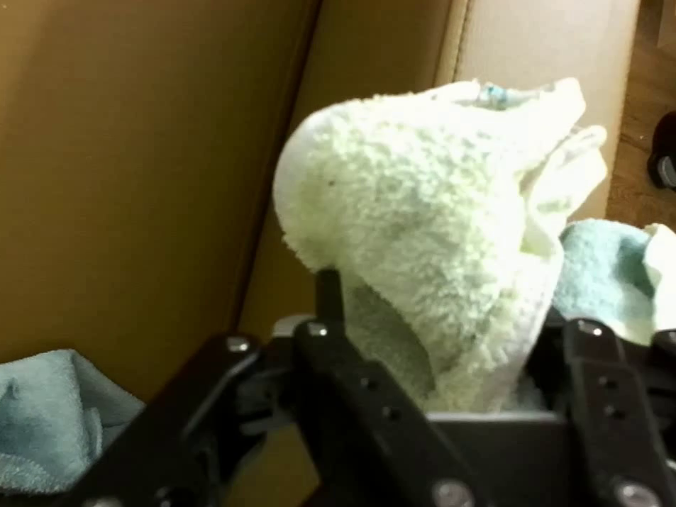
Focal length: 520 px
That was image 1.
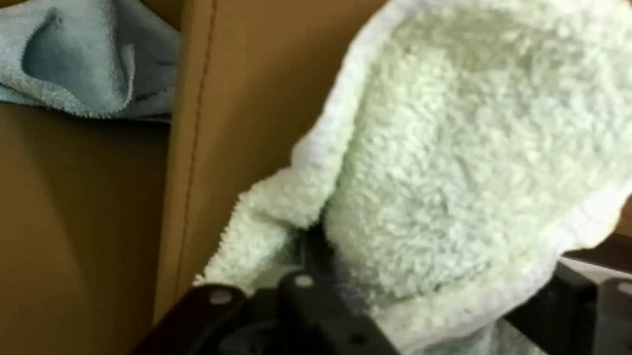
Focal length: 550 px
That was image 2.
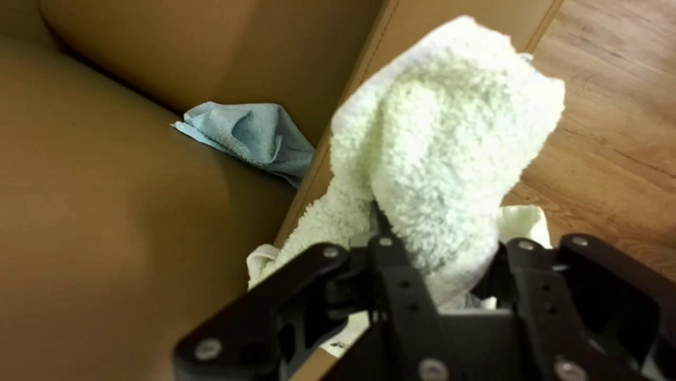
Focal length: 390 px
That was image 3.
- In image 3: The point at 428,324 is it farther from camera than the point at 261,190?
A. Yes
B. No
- B
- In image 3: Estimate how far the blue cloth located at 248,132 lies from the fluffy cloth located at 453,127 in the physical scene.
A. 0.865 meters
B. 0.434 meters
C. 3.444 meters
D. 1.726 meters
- B
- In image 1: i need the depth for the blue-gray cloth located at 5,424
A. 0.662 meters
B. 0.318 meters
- B
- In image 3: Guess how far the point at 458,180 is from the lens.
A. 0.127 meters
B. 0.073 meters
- A
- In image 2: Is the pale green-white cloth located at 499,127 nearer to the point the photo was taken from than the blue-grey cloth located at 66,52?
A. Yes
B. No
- A
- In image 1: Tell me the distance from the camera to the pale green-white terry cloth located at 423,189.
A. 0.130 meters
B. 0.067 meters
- A
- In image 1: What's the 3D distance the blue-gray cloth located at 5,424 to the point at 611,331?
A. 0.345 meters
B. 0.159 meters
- A
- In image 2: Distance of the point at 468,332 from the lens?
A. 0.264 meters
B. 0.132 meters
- B
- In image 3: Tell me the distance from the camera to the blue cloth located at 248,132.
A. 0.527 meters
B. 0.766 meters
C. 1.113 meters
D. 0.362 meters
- A
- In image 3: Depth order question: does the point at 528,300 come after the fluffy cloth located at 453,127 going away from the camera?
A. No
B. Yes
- A
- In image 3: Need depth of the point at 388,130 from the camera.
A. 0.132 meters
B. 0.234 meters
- A
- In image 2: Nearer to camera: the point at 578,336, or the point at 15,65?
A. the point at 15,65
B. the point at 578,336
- B
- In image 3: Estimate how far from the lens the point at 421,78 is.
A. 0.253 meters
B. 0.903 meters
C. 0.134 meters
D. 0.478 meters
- C
